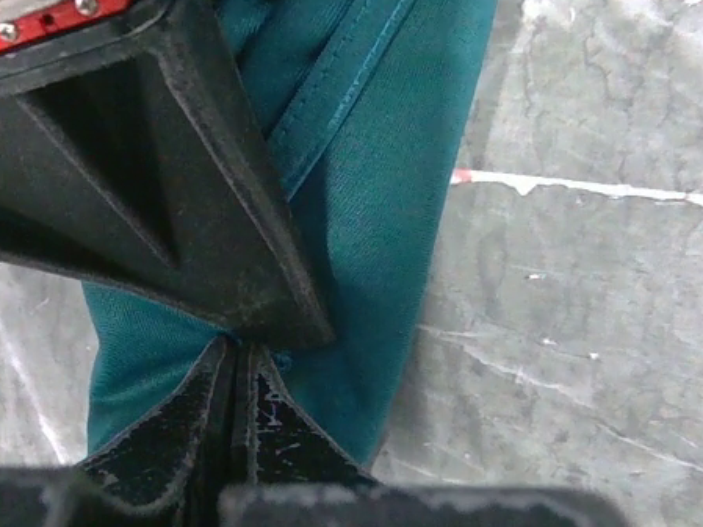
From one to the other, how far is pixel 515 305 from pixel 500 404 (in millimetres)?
22

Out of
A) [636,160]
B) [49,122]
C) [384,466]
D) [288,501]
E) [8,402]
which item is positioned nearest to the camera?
[288,501]

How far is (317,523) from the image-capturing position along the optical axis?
3.2 cm

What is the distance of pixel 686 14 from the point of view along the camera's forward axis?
0.423ft

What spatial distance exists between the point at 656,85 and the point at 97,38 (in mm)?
103

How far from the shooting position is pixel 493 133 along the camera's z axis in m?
0.141

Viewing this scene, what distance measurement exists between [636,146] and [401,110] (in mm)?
45

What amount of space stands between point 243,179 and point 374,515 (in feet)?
0.253

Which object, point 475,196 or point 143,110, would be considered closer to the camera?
point 143,110

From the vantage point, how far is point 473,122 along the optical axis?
14.1cm

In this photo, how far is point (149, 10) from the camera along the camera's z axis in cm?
7.4

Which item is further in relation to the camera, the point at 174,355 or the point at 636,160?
the point at 174,355

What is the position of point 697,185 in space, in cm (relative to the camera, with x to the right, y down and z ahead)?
(6.3, -1.4, 13.3)

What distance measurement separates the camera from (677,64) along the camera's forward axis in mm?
131

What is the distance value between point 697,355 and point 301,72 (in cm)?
9.6

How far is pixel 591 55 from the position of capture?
0.134 meters

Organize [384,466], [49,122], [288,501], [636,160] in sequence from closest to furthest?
[288,501], [49,122], [636,160], [384,466]

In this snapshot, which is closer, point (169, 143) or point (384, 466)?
point (169, 143)

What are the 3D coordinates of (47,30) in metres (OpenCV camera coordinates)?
(-0.033, -0.026, 0.071)

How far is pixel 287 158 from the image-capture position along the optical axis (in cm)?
14.2

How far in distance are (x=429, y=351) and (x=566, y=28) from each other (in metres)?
0.070

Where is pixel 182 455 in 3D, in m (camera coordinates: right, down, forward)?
(-0.021, 0.024, 0.081)

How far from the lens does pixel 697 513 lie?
0.141m
